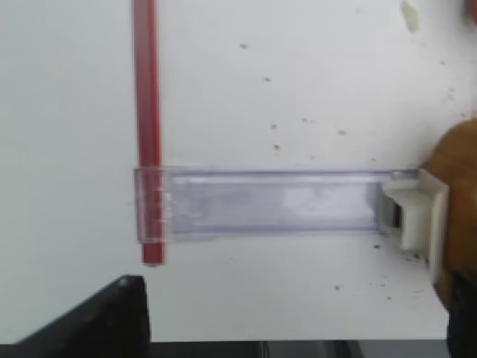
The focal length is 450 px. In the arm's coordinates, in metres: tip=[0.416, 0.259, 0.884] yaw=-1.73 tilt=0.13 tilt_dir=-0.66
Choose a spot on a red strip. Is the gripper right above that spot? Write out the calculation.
Red strip: pixel (153, 179)
Where the gripper would land: (281, 196)
Gap right in the picture ≈ -0.064 m
Gap up in the picture ≈ 0.010 m
Picture right, in the arm's axes = (cos(yaw), sin(yaw)) = (cos(-1.73), sin(-1.73)) = (-0.159, -0.987)
Picture up, in the arm's axes = (-sin(yaw), cos(yaw)) = (0.987, -0.159)
Move = gap right * picture right + gap up * picture up = -0.064 * (-0.159, -0.987) + 0.010 * (0.987, -0.159) = (0.020, 0.062) m
New position = tip + move = (0.416, 0.259) + (0.020, 0.062) = (0.436, 0.321) m
Length of the move = sqrt(0.020^2 + 0.062^2) = 0.065 m
Lined up (within 0.02 m)? 0.065 >= 0.02, so no
